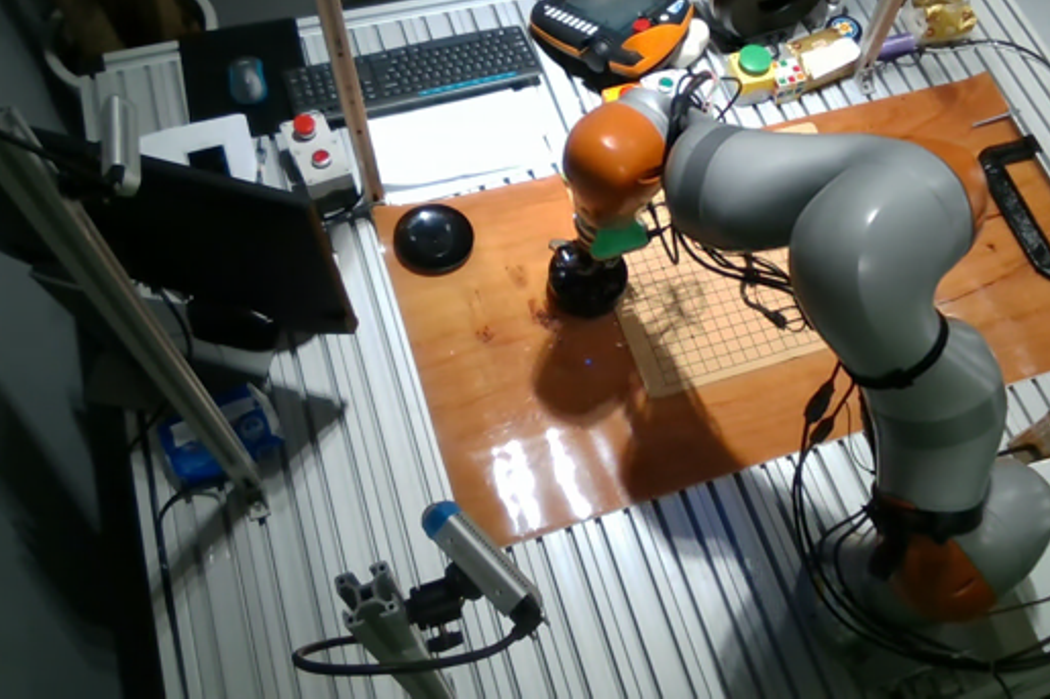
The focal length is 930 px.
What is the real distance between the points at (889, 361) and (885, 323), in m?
0.050
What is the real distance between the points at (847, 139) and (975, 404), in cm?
28.6
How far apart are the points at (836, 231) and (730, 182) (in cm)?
16.7
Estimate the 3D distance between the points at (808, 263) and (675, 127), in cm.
37.5
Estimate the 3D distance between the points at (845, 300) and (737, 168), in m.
0.206
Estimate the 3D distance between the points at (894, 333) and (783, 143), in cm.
23.6
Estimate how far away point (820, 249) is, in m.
0.808
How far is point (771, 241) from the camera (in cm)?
95.8
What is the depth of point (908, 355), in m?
0.840
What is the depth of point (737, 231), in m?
0.948
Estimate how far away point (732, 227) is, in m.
0.946
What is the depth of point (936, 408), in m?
0.883
